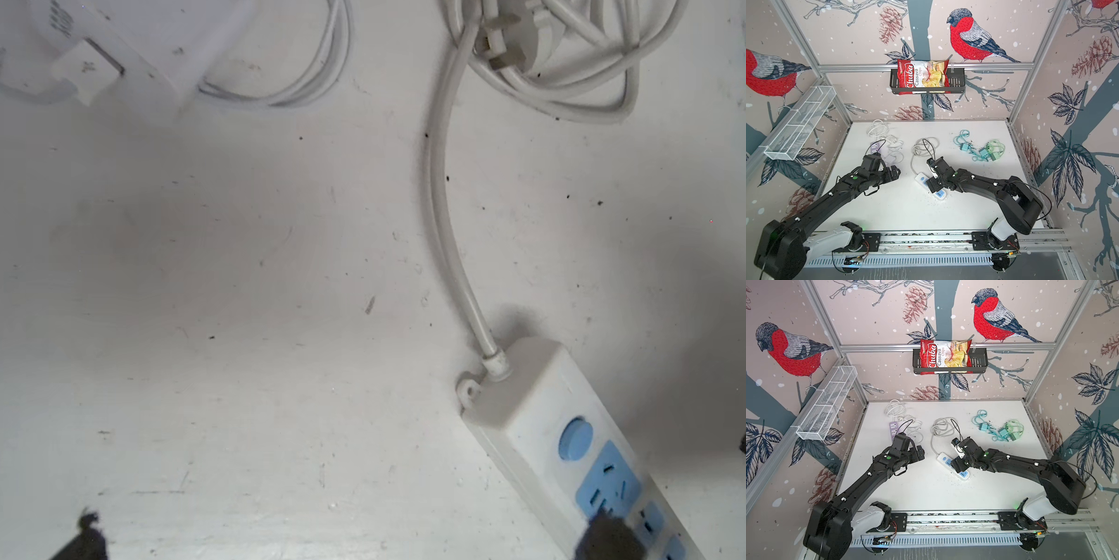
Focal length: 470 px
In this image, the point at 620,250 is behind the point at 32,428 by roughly 14.2 cm.
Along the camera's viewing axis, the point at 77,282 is 15.6 cm out.
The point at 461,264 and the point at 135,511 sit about 15.9 cm from each other.
